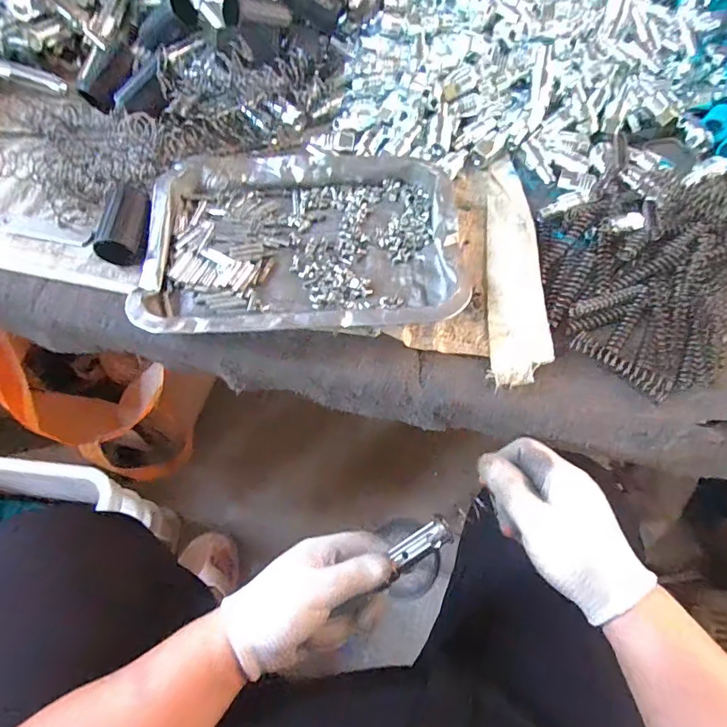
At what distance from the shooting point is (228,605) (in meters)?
0.329

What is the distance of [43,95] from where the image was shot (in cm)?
45.8

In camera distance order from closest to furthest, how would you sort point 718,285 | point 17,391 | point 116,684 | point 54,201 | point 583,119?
point 116,684 → point 718,285 → point 54,201 → point 583,119 → point 17,391

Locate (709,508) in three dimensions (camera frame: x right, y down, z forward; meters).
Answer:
(0.623, 0.262, 0.827)

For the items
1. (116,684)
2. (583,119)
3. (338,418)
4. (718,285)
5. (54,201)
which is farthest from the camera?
(338,418)

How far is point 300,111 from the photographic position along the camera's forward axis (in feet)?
1.543

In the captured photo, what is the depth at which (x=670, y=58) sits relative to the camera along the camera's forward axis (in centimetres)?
51.7

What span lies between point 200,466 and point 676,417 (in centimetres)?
80.3

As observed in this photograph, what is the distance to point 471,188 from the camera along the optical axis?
0.445 m

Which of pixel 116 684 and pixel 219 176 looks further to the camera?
pixel 219 176

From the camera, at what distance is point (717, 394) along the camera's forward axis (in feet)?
1.099

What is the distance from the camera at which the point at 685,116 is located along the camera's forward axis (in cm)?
48.5

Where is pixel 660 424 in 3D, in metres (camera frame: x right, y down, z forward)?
(0.211, 0.043, 0.326)

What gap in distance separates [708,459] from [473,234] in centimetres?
25.1

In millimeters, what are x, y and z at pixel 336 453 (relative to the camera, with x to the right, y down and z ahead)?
(-56, 184, 943)

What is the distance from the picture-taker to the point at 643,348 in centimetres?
35.4

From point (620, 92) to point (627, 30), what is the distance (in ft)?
0.330

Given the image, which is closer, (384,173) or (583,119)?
(384,173)

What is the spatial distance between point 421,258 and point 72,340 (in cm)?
30.3

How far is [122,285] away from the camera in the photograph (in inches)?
15.06

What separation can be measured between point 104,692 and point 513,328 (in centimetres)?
37.8

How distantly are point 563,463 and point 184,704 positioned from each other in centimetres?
29.9

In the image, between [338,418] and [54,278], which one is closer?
[54,278]
